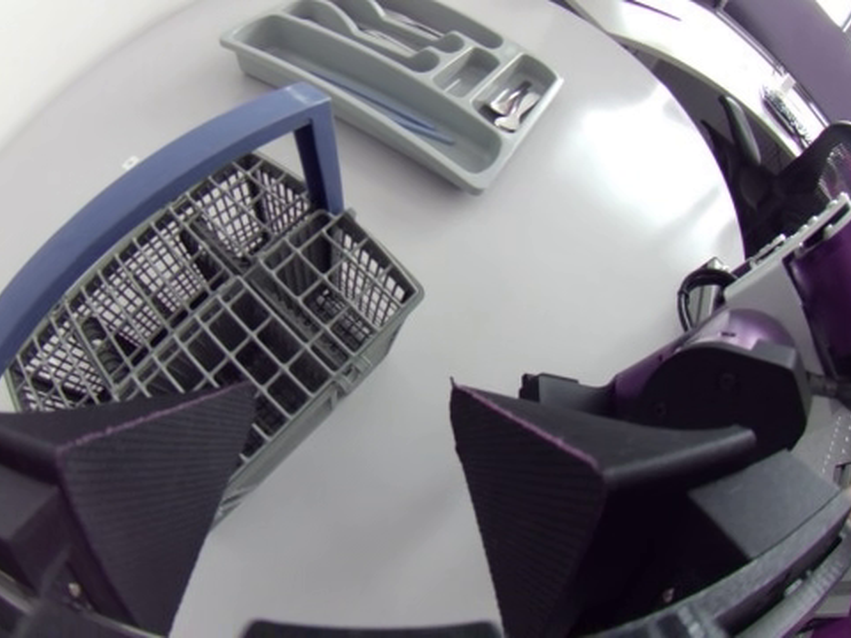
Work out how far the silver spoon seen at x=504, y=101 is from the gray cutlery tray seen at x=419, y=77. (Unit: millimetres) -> 130
